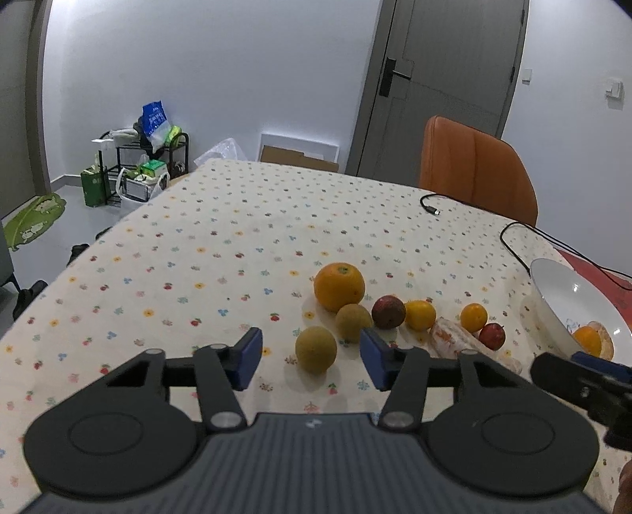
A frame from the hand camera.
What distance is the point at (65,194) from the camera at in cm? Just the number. 177.0
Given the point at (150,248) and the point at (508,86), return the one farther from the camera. point at (508,86)
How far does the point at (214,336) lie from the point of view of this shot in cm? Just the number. 18.6
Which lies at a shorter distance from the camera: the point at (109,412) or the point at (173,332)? point at (109,412)
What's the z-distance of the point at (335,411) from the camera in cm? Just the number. 15.7
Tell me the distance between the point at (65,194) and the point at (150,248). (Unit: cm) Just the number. 252.8
